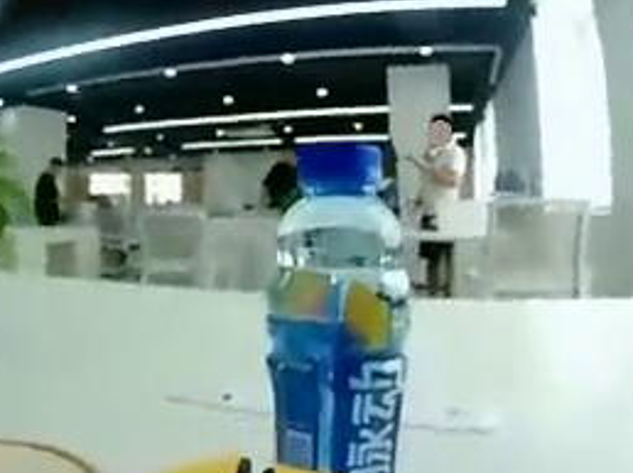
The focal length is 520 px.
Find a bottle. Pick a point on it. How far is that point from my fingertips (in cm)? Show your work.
Where the fingertips would meet: at (302, 424), depth ≈ 12.8 cm
Bottle: at (337, 319), depth ≈ 22.0 cm
Ahead = object depth − fingertip depth = 22.0 − 12.8 = 9.2 cm
Right of the fingertips ≈ 2.2 cm
Down from the fingertips ≈ -0.9 cm
Straight-line distance = √(ahead² + right² + down²) = √(9.2² + 2.2² + (-0.9)²) = 9.5 cm
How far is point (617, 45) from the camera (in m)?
1.98
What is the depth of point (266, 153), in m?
5.14
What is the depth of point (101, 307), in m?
0.92
